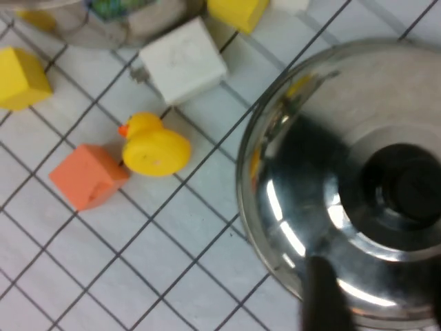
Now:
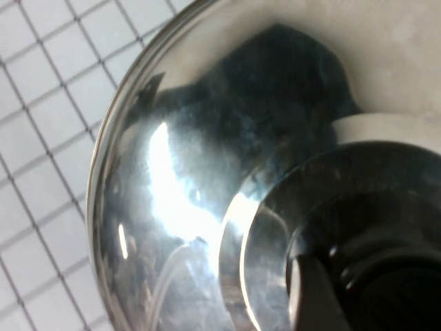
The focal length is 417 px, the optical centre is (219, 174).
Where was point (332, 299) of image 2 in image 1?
on the gripper
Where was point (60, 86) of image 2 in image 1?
out of view
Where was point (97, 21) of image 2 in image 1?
out of view
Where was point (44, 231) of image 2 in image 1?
out of view
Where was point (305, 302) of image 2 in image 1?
on the gripper
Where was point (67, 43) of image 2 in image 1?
out of view
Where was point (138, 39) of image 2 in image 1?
out of view
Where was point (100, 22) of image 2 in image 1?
out of view
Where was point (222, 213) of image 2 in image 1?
out of view
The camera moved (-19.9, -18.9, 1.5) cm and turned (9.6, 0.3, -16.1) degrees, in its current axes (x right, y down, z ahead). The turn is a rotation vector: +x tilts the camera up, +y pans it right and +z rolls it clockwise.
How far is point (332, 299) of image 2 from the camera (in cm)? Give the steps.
Match in image 1: it moves with the camera, so can't triangulate
Depth by eye ≈ 9.0 cm
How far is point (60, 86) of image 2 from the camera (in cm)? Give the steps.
Match in image 1: out of view, so can't triangulate
Depth by eye ≈ 38.5 cm
